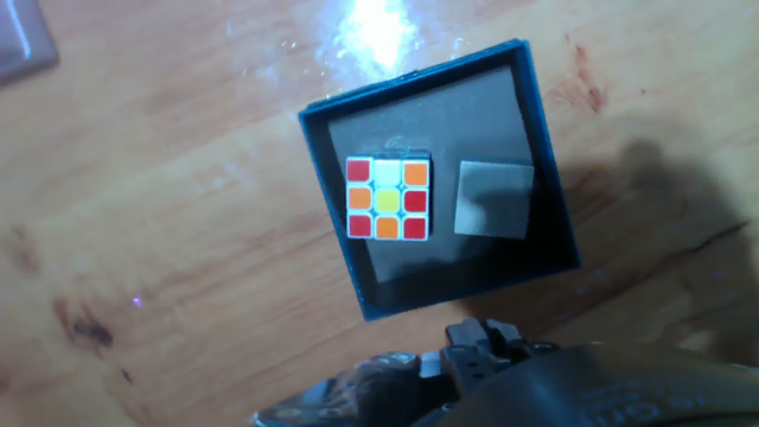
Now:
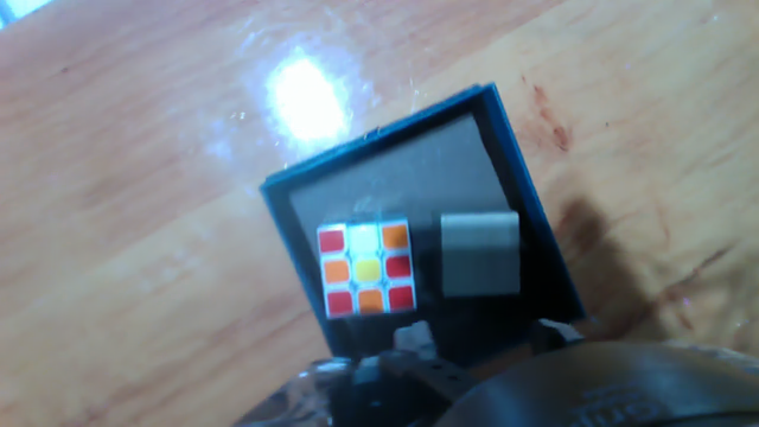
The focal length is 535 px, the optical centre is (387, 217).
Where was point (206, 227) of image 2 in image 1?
[253, 144]
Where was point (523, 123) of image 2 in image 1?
[560, 81]
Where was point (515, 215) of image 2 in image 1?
[531, 167]
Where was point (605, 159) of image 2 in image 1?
[635, 124]
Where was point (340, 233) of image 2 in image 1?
[367, 164]
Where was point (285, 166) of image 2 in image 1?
[327, 96]
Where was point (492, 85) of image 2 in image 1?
[525, 43]
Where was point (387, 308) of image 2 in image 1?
[401, 236]
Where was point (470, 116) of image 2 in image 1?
[507, 69]
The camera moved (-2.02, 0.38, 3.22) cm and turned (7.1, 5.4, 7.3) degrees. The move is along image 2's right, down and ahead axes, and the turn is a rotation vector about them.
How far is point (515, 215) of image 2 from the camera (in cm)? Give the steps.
Same point in image 1: (531, 167)
Lens distortion: small
With the camera's turn undone = (531, 167) rotated by (-7.1, -5.4, -7.3) degrees = (474, 219)
Parallax in x = 474 - 515 = -41 px
Pixels from centre = 474 - 387 = 87 px
Depth = (focal length × move right - pixels from centre × move ahead) / parallax = (535 × (-2.02) - 87 × 3.22) / (-41) = (-1080.7 - 280.14) / (-41) = -1360.84 / (-41) = 33.2 cm
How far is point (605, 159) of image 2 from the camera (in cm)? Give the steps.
Same point in image 1: (635, 124)
Lens distortion: small
With the camera's turn undone = (635, 124) rotated by (-7.1, -5.4, -7.3) degrees = (564, 167)
Parallax in x = 564 - 605 = -41 px
Pixels from centre = 564 - 387 = 177 px
Depth = (focal length × move right - pixels from centre × move ahead) / parallax = (535 × (-2.02) - 177 × 3.22) / (-41) = (-1080.7 - 569.94) / (-41) = -1650.64 / (-41) = 40.3 cm
